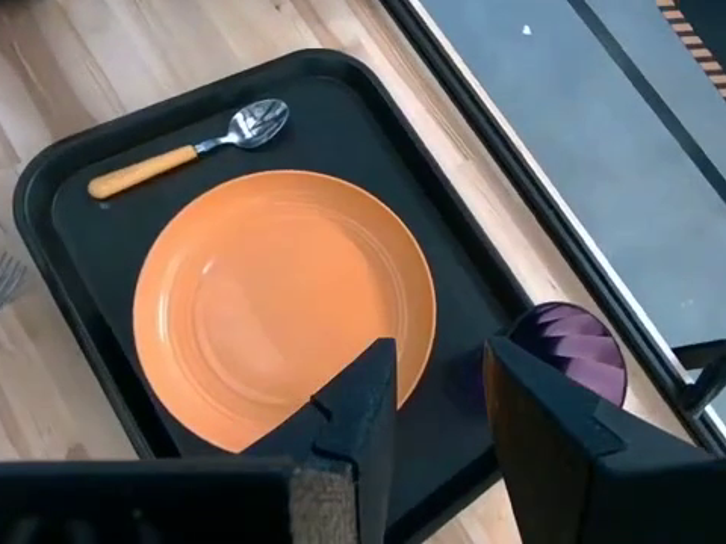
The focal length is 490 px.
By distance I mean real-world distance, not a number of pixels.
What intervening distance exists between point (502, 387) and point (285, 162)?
0.440 m

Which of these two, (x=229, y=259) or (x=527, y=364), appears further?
(x=229, y=259)

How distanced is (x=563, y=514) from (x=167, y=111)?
0.497m

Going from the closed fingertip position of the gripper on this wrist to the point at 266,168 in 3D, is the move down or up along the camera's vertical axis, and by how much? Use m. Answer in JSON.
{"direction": "up", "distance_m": 0.121}

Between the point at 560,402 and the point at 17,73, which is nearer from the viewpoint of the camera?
the point at 560,402

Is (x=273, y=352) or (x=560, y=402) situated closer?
(x=560, y=402)

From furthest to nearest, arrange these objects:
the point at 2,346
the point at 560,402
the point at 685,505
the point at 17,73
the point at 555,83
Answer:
the point at 555,83 > the point at 17,73 > the point at 2,346 > the point at 560,402 > the point at 685,505

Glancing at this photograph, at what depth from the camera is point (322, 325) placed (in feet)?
1.474

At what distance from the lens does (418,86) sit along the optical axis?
549mm

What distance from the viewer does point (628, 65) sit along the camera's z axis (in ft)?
5.744

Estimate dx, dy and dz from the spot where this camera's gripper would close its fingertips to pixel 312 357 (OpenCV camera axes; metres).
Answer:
(-0.063, 0.057, 0.331)

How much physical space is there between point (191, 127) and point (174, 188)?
0.217 feet

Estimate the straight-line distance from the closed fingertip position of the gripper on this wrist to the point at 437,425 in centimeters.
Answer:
35.8

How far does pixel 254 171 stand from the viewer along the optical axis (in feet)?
1.605

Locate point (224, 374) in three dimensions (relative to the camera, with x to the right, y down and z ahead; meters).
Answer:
(-0.116, 0.086, 0.423)

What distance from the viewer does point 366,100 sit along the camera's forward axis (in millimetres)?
525

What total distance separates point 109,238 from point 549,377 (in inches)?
17.77

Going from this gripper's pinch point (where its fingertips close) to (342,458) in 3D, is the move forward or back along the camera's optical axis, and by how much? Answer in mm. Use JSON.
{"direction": "back", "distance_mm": 51}

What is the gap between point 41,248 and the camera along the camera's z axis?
424 millimetres

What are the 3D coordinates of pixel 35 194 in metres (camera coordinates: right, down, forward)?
(-0.280, -0.067, 0.439)

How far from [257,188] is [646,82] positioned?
1835 millimetres

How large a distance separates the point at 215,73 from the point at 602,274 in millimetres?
453

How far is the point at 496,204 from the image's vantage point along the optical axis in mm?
520

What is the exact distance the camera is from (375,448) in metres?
0.067

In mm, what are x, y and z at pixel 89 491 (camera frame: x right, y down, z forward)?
(-19, 15, 36)

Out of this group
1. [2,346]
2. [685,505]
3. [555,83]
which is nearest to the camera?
[685,505]

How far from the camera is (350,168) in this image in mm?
505
